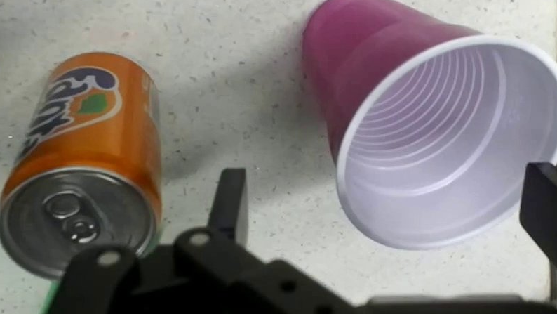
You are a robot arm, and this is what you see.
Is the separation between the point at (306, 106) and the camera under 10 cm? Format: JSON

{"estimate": false}

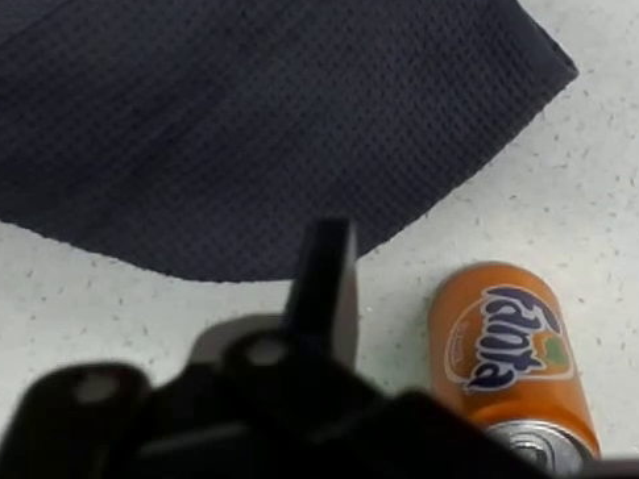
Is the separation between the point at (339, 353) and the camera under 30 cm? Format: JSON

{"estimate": true}

